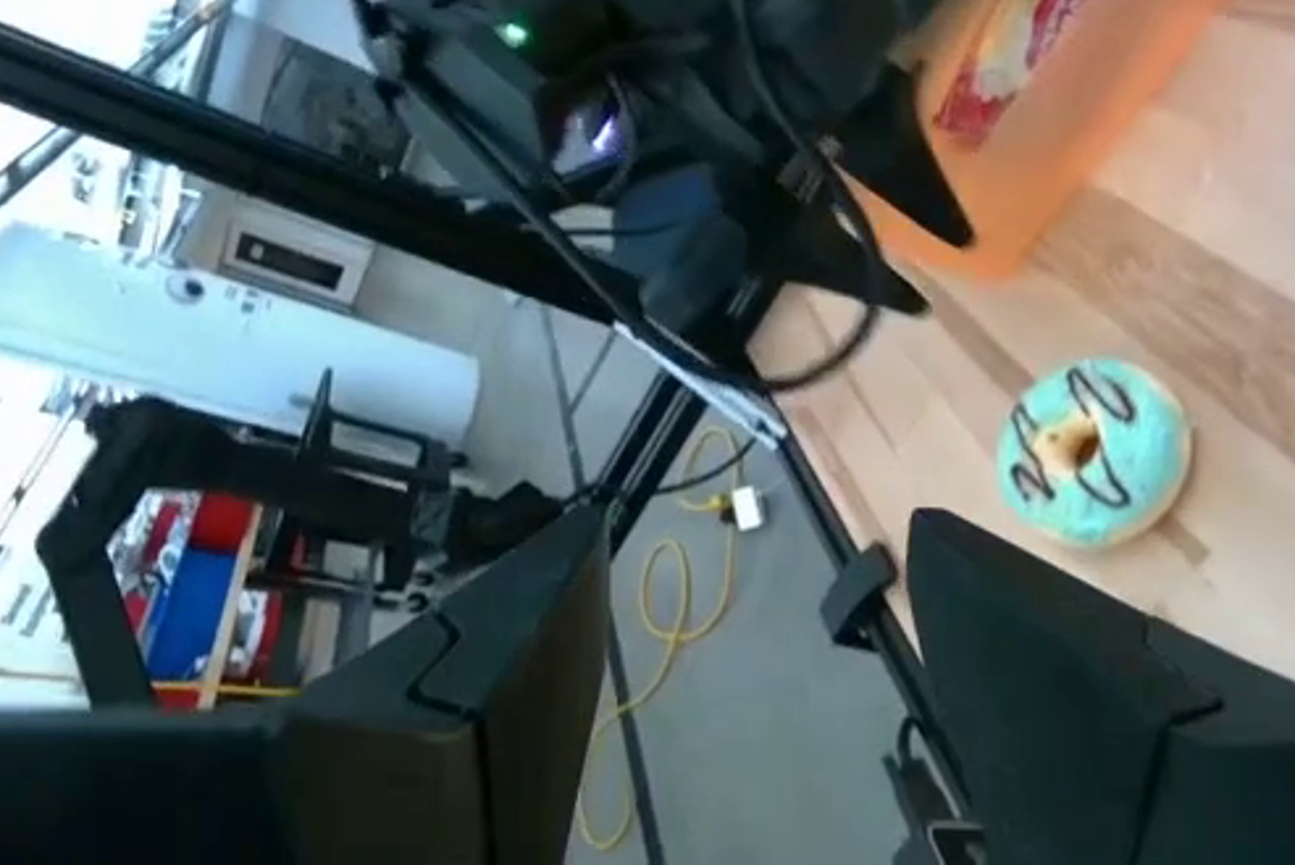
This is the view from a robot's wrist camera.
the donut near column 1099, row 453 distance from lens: 34.7 cm.
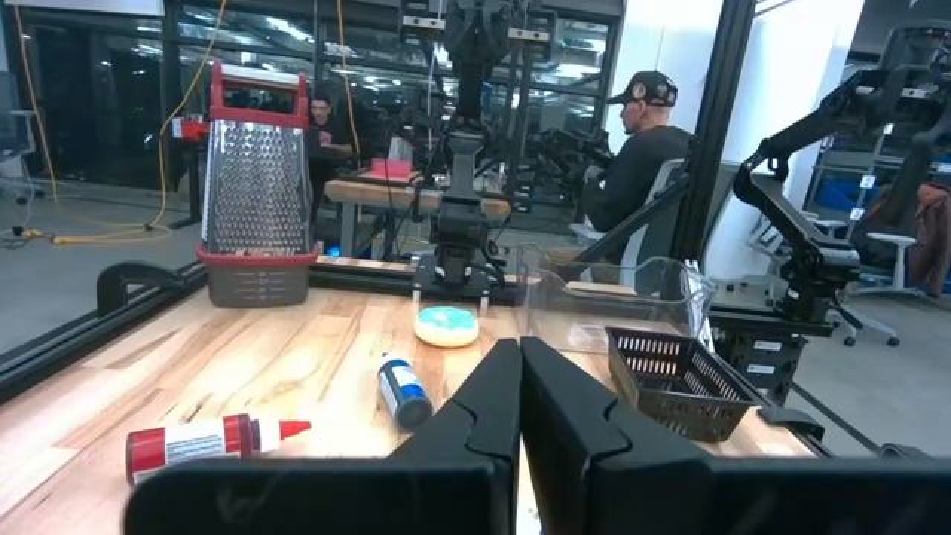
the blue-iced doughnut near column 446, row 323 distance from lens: 61.0 cm.
